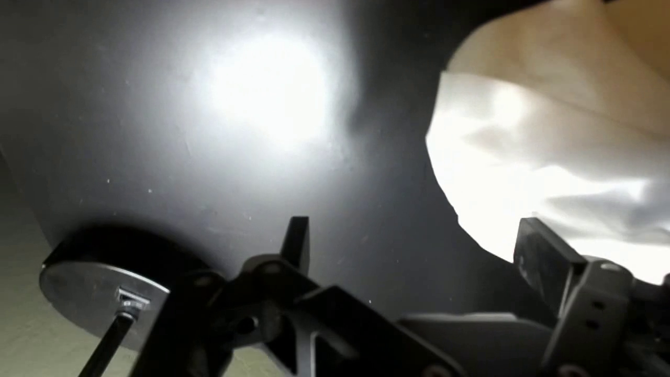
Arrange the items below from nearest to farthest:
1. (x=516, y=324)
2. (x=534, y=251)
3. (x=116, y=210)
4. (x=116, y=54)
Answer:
1. (x=516, y=324)
2. (x=534, y=251)
3. (x=116, y=54)
4. (x=116, y=210)

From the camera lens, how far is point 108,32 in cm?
16.0

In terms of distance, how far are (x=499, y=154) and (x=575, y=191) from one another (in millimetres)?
30

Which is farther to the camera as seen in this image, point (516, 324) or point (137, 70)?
point (137, 70)

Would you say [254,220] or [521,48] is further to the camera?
[254,220]

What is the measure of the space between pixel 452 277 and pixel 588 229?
9.6 centimetres

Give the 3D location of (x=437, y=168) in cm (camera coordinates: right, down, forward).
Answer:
(4.0, -0.9, 15.5)

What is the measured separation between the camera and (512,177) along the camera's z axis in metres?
0.143

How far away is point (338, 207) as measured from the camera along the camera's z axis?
20.6cm

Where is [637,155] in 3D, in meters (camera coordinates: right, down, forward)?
(0.099, -0.011, 0.127)

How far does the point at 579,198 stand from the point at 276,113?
0.126 metres

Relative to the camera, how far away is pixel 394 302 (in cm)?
25.6

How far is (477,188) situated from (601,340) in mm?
79

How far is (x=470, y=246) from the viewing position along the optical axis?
0.210 metres

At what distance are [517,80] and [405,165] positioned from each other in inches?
2.50

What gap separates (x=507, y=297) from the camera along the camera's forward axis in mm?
233

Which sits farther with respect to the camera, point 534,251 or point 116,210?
point 116,210

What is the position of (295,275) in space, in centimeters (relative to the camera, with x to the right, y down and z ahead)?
(-1.2, 2.5, 11.3)

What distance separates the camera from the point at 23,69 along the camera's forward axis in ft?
0.590

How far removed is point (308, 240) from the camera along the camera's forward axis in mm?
150

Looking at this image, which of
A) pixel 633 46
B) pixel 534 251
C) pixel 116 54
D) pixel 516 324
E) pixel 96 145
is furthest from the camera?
pixel 96 145

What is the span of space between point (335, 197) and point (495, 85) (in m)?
0.098

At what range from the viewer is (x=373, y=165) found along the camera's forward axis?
0.601 ft
